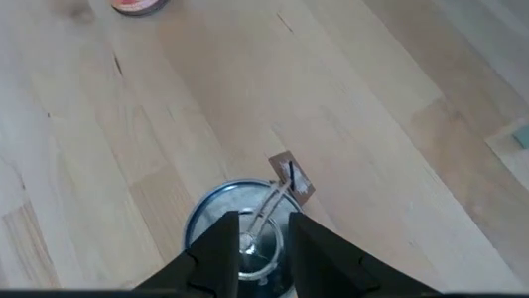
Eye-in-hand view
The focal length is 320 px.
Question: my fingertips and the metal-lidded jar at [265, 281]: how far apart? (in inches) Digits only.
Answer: 3

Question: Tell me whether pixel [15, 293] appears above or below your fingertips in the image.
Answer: below

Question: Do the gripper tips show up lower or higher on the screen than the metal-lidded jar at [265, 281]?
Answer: higher

